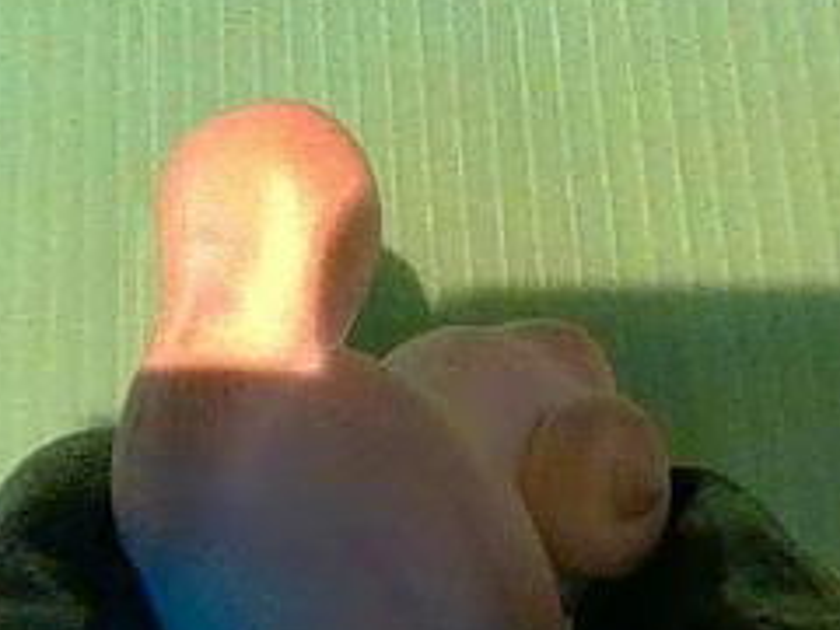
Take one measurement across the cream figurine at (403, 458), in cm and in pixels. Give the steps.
Real size ≈ 3.6 cm
Edge pixels: (131, 397), (663, 518)
Apparent size = √((663 − 131)² + (518 − 397)²) = 546 px
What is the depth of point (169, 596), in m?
0.086
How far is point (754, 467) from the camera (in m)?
0.108
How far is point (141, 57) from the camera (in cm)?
12.3
